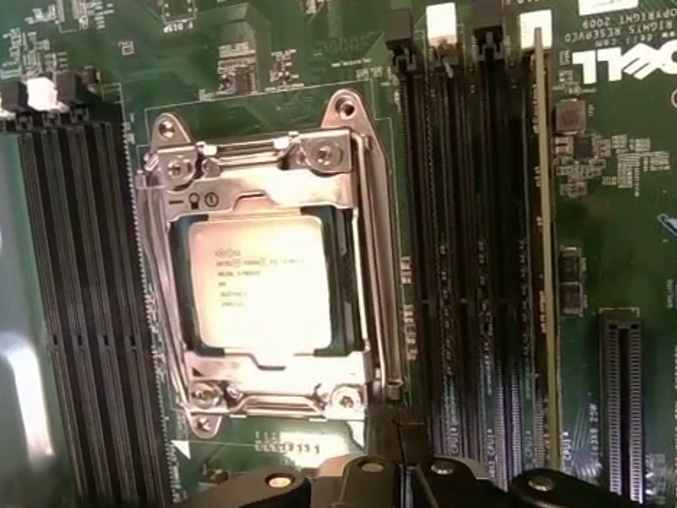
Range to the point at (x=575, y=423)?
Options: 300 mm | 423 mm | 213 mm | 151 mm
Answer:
151 mm
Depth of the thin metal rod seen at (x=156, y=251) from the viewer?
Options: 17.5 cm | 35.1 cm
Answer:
17.5 cm
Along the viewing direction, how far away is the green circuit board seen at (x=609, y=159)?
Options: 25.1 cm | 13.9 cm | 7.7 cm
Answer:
13.9 cm
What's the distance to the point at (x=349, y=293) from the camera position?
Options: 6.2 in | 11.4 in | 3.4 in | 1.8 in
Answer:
6.2 in
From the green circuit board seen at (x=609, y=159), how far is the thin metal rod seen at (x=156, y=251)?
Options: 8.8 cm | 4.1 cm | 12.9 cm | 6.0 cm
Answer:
12.9 cm
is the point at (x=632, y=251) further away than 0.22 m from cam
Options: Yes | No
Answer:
No
